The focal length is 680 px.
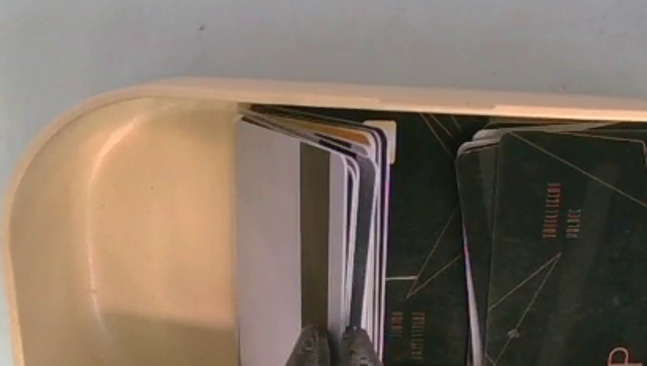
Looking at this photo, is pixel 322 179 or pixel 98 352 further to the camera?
pixel 98 352

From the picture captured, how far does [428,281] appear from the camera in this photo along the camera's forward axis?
179mm

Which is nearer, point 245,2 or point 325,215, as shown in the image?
point 325,215

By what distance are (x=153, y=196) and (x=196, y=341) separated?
45 mm

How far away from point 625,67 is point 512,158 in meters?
0.047

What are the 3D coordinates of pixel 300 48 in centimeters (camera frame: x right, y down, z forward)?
(-0.6, -3.5, 18.6)

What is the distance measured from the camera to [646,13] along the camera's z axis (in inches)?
7.29

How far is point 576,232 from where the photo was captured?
0.175 metres

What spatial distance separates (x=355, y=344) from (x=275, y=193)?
0.049 meters

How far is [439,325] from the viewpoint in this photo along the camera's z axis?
182 mm

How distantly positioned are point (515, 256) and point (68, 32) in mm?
131

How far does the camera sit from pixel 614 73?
188 millimetres

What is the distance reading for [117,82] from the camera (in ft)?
0.614

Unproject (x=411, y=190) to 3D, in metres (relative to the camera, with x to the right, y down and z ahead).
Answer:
(0.022, 0.002, 0.173)

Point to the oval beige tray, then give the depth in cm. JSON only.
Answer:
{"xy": [51, 163], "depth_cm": 16.3}

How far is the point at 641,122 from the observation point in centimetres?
16.9

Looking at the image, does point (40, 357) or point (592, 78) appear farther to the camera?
point (592, 78)

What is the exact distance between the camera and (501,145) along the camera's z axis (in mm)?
170
